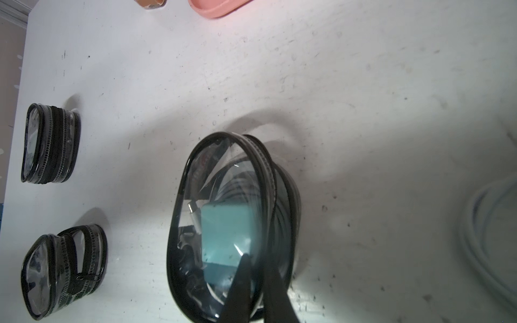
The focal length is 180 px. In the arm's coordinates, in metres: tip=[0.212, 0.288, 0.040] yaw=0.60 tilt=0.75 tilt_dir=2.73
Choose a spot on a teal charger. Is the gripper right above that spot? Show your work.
Teal charger: at (226, 232)
Spot straight below the gripper: (257, 262)
Gap right in the image ≈ -0.019 m
Gap up in the image ≈ 0.013 m
Image right, in the arm's axes = (cos(yaw), sin(yaw)) = (cos(0.60), sin(0.60)) = (0.825, 0.565)
Image up, in the arm's axes = (-sin(yaw), cos(yaw)) = (-0.565, 0.825)
Move = gap right * image right + gap up * image up = -0.019 * (0.825, 0.565) + 0.013 * (-0.565, 0.825) = (-0.023, 0.000) m
New position = tip + move = (0.212, 0.288) + (-0.023, 0.000) = (0.189, 0.288) m
Length of the move = sqrt((-0.023)^2 + 0.000^2) = 0.023 m
Lined up (within 0.02 m)? 0.023 >= 0.02, so no
